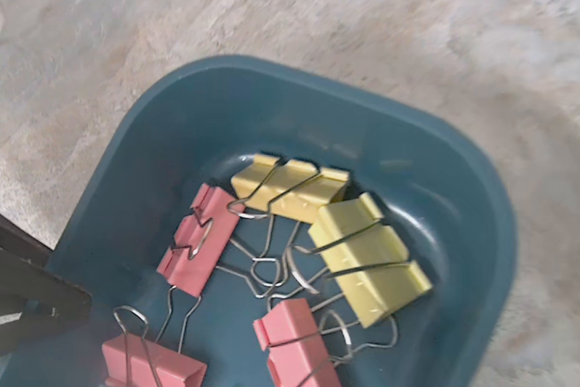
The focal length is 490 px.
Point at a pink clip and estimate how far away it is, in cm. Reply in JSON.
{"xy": [205, 228], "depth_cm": 24.2}
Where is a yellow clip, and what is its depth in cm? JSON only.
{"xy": [287, 189], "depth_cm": 21.8}
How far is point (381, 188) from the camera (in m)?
0.225
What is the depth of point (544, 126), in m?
0.218
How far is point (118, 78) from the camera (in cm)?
30.5
